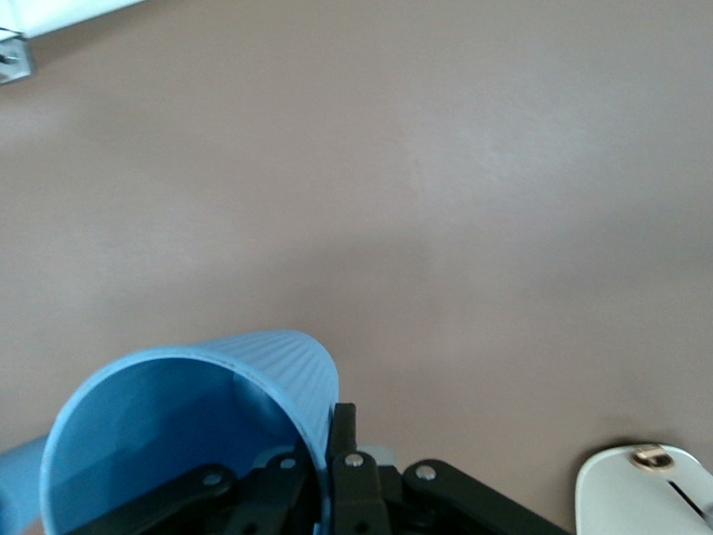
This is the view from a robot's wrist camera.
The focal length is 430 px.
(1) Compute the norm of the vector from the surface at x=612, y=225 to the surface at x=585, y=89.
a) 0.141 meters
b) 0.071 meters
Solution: a
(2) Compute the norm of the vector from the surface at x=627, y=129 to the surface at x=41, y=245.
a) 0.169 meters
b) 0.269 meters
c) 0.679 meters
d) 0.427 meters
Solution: c
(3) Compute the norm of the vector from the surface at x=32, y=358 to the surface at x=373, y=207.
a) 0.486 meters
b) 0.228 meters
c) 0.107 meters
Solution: a
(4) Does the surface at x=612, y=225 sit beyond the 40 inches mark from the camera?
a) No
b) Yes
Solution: a
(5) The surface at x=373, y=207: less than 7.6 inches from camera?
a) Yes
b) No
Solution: b
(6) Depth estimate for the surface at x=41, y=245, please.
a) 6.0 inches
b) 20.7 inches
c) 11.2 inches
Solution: b
